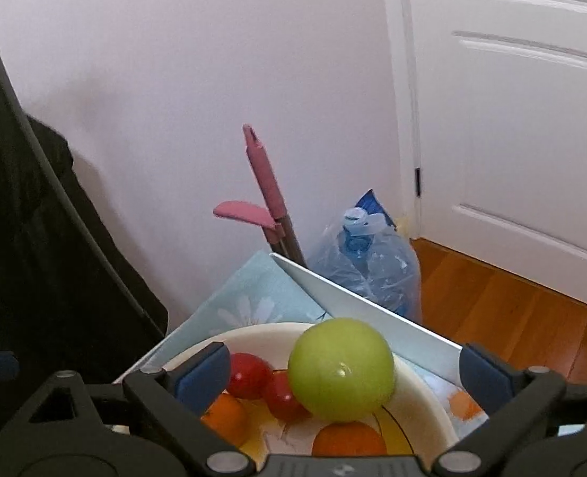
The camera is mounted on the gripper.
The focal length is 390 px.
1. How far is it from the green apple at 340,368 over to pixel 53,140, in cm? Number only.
52
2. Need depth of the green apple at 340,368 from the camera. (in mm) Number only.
174
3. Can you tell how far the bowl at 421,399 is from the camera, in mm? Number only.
188
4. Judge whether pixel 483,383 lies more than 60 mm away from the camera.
yes
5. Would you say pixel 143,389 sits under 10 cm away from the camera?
yes
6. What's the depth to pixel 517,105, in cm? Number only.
87
